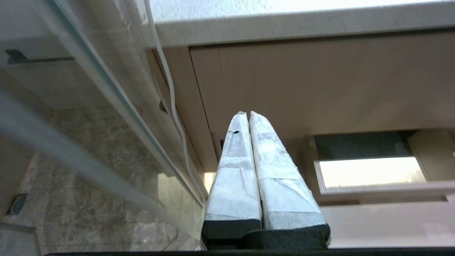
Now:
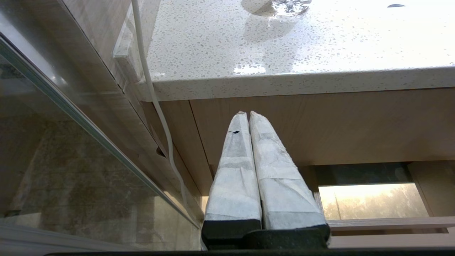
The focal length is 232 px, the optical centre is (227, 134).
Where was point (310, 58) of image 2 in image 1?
out of view
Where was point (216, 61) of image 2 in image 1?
[214, 2]
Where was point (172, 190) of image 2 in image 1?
[175, 157]
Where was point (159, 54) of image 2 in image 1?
[160, 0]
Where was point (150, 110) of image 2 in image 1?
[153, 60]
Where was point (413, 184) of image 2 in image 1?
[414, 158]
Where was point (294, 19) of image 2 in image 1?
out of view
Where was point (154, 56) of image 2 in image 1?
[155, 1]
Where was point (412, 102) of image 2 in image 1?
[404, 51]
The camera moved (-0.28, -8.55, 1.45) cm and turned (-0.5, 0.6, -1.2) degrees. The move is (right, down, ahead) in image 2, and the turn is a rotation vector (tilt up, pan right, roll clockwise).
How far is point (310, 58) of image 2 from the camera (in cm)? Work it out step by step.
Match in image 1: out of view, so can't triangulate
Depth ≈ 28.5 cm
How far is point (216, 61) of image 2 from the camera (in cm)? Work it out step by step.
Match in image 1: (214, 2)
Lens distortion: small
With the camera's turn undone = (214, 2) rotated by (0.5, -0.6, 1.2) degrees = (214, -1)
Shift in y = -1 - 61 = -62 px
Pixels from centre = -1 - 134 = -135 px
Depth = (focal length * move down - pixels from centre * move ahead) / shift = (232 * (-8.55) - (-135) * 1.45) / (-62) = (-1983.6 - (-195.75)) / (-62) = -1787.85 / (-62) = 28.8 cm
